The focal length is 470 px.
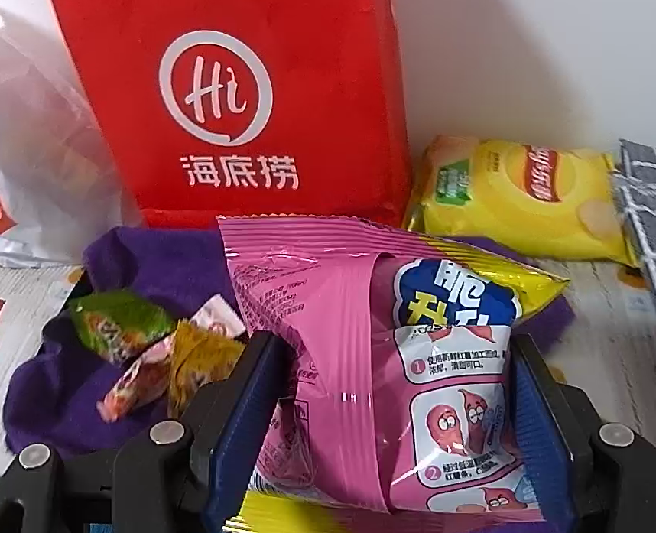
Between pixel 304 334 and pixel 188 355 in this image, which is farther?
pixel 188 355

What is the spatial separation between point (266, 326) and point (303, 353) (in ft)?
0.056

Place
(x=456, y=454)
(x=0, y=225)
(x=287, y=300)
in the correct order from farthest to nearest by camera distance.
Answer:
(x=0, y=225)
(x=287, y=300)
(x=456, y=454)

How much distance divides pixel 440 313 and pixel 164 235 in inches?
12.55

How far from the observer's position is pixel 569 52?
330 mm

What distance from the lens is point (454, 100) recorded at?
1.260 feet

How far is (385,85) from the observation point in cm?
25.8

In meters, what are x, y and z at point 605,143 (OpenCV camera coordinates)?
(0.260, -0.113, 0.378)

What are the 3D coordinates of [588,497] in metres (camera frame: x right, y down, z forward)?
(0.041, 0.040, 0.063)

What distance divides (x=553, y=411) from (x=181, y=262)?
352mm

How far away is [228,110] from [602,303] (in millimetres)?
293

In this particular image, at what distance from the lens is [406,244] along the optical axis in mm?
126

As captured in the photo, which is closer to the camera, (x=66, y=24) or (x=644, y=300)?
(x=66, y=24)

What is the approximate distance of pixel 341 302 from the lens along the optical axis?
0.111 meters

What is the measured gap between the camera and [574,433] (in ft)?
0.241

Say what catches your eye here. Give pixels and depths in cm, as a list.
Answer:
- pink bag (383, 375): 10.5 cm
- purple cloth (39, 414): 29.2 cm
- small sweets (146, 352): 31.0 cm

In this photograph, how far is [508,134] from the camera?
15.53 inches

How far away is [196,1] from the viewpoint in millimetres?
238
